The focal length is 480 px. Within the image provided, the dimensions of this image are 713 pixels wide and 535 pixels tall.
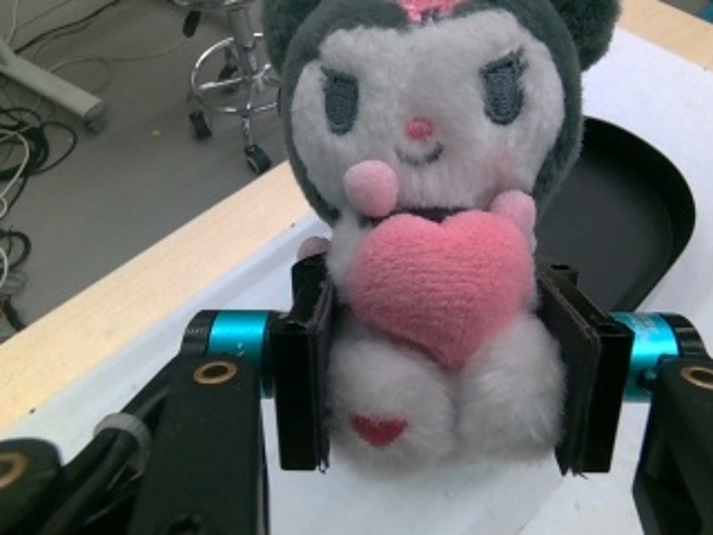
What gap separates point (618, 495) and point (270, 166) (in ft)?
3.65

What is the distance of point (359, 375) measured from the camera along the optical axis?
7.3 cm

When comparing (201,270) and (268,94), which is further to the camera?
(268,94)

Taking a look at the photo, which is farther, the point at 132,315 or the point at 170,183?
the point at 170,183

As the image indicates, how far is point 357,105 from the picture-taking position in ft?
0.22

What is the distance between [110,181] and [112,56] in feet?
1.74

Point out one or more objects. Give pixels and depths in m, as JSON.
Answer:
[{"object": "plush toy", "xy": [424, 257], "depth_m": 0.065}]

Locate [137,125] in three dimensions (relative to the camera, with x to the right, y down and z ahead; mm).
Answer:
(-606, -392, 1361)

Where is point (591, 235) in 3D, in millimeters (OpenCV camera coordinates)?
(172, -24, 344)

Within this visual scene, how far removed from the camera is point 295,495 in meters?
0.27

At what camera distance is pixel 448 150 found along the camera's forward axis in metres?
0.07

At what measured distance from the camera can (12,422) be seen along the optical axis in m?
0.31

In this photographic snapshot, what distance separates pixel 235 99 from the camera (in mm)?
1344

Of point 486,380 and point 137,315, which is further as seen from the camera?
point 137,315

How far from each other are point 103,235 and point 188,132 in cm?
36.4

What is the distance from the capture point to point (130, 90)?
1441 millimetres

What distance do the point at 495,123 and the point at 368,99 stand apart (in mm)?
18

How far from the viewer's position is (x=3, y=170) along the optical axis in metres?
1.29
